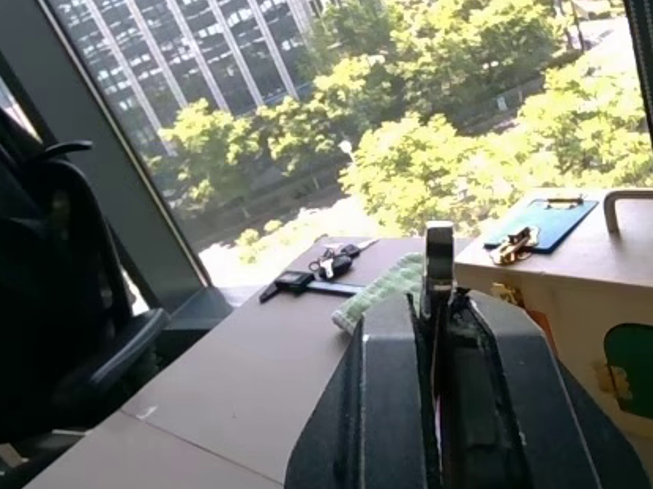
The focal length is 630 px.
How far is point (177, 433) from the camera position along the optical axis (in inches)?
24.92

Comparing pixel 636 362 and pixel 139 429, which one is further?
pixel 139 429

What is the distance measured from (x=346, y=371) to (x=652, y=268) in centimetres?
30.8

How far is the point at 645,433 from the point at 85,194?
0.807 meters

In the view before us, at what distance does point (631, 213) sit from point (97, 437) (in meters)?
0.607

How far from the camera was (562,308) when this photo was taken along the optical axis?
385 mm

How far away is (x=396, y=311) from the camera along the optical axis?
0.088m

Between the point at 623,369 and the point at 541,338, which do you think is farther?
the point at 623,369

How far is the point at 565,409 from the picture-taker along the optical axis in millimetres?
67

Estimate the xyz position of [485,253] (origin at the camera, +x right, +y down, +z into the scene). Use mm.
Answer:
(105, 7, 417)

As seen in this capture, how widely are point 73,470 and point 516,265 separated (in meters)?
0.523

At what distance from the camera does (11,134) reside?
96.2cm

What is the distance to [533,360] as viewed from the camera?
74 millimetres

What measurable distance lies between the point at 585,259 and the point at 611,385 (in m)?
0.091

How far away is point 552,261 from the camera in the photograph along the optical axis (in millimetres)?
379

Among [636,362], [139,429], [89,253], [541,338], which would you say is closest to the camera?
[541,338]

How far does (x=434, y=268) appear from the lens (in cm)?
9.0

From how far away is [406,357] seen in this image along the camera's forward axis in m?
0.076

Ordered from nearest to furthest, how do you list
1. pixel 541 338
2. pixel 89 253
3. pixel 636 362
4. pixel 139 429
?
pixel 541 338, pixel 636 362, pixel 139 429, pixel 89 253

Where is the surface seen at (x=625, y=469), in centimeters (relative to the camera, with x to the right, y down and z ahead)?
(3.0, 2.3, 6.2)

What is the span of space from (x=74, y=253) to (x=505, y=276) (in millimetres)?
734

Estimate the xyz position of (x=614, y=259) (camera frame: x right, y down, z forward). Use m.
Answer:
(0.163, 0.009, 0.352)
